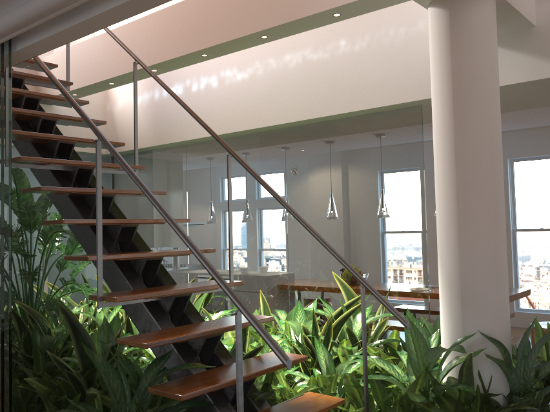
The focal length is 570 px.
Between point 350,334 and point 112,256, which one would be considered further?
point 350,334

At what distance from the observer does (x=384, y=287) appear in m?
4.06

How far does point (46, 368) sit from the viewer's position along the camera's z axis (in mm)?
3344

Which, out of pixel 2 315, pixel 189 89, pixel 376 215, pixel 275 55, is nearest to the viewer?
pixel 2 315

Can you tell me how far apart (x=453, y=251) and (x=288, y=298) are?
208cm

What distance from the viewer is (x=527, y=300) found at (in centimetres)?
788

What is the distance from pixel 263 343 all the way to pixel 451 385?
4.39ft

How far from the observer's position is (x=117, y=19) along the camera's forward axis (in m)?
2.20

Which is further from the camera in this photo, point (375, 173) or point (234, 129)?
point (234, 129)

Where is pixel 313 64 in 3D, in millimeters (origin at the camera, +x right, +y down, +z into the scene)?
(289, -1070, 4297)

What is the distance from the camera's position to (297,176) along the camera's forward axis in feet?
15.0

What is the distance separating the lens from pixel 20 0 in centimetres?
218

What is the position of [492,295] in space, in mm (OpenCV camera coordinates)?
(1015, 419, 2676)

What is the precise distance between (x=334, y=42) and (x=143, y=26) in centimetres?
148

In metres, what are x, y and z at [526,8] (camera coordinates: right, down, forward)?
(1.39, -1.10, 3.15)

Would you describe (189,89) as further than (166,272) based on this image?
Yes

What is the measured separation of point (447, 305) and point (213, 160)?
293 cm

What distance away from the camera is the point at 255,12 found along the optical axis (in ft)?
12.0

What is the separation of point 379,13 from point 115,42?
213cm

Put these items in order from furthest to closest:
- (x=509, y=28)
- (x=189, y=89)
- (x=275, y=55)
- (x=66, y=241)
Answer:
1. (x=66, y=241)
2. (x=189, y=89)
3. (x=275, y=55)
4. (x=509, y=28)

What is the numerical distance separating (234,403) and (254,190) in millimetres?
2551

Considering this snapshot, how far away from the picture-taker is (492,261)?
2684mm

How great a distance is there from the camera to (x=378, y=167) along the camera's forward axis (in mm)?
4100
